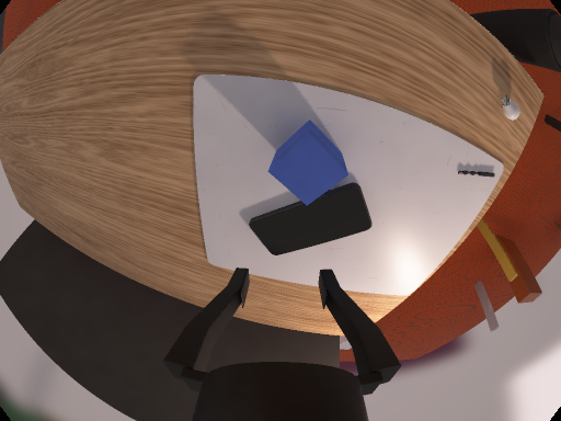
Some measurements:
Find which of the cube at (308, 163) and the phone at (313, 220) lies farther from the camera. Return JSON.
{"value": "phone"}
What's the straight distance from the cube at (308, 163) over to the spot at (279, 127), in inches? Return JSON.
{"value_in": 2.3}
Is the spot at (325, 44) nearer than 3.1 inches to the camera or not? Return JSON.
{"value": false}
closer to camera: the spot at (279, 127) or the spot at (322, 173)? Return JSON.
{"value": "spot at (322, 173)"}
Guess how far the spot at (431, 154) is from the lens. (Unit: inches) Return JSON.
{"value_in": 7.3}
